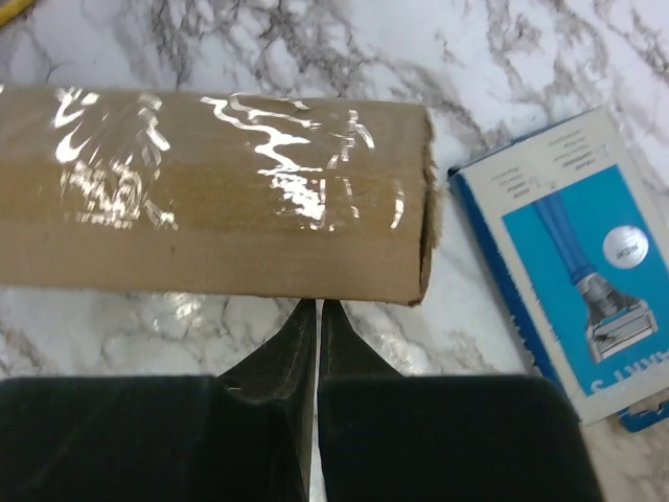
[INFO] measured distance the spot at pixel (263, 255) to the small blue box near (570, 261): 232 mm
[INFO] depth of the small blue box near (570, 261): 278 mm
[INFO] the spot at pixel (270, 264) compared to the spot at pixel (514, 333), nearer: the spot at pixel (270, 264)
